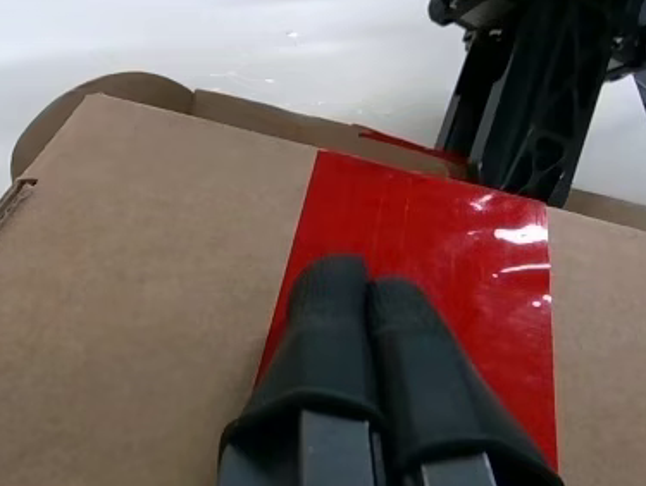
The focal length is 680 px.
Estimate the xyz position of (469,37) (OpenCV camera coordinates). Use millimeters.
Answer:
(44, -62, 208)

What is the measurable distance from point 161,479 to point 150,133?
70 millimetres

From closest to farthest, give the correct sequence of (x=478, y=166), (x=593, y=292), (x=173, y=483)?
(x=173, y=483) < (x=593, y=292) < (x=478, y=166)

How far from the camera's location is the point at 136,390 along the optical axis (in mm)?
98

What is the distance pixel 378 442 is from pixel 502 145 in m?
0.119

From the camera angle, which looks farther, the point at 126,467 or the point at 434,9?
the point at 434,9

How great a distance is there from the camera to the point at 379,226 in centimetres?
12.4

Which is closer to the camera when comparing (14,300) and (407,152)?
(14,300)

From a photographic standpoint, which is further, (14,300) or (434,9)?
(434,9)

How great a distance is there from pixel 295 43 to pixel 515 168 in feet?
0.442

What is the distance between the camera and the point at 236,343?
10.5 centimetres

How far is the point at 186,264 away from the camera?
11.4 centimetres

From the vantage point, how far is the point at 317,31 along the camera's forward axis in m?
0.280

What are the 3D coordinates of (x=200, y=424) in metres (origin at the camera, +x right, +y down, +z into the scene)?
(-0.017, 0.026, 0.095)

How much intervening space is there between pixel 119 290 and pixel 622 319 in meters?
0.085

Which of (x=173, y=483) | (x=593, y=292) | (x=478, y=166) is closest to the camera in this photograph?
(x=173, y=483)

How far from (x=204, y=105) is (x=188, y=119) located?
0.140ft

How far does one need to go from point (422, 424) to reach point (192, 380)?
47 millimetres

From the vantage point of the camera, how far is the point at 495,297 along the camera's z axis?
0.381ft

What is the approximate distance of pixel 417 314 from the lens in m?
0.086

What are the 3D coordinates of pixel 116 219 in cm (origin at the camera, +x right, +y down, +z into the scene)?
(-3.6, -0.4, 11.8)

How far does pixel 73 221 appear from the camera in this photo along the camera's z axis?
0.381 feet

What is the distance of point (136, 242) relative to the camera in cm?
11.5
